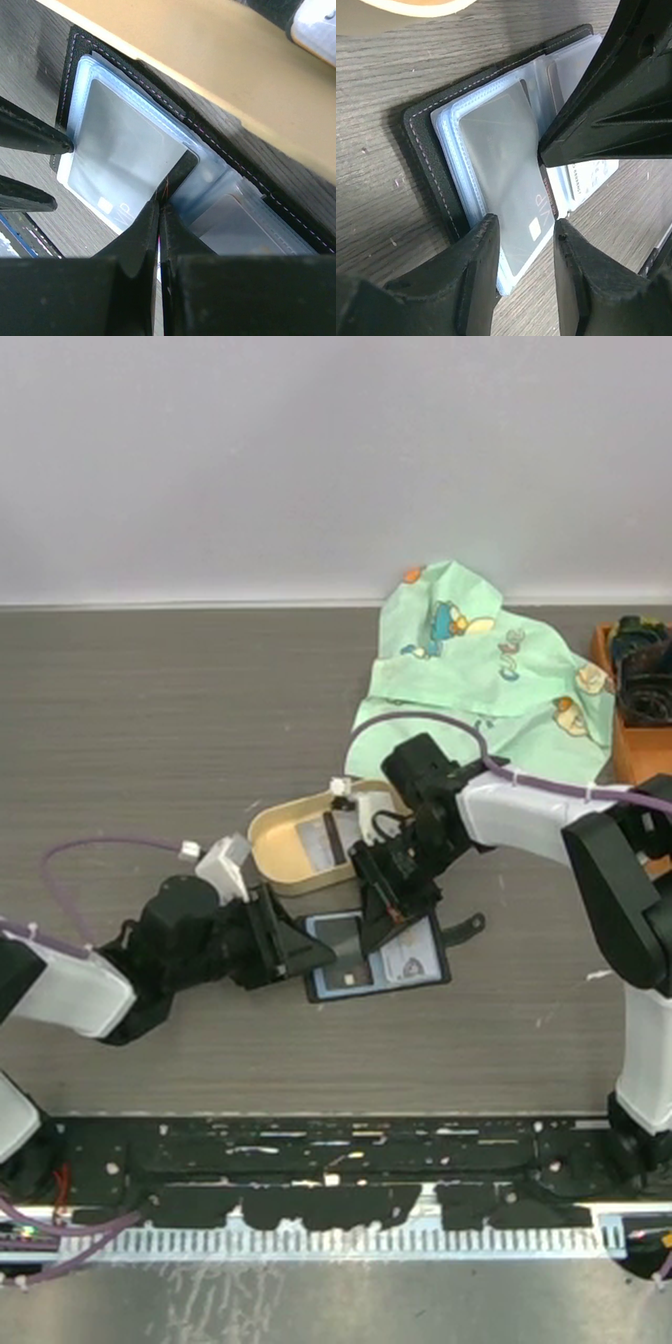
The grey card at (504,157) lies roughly 1.2 inches from the fingertips.
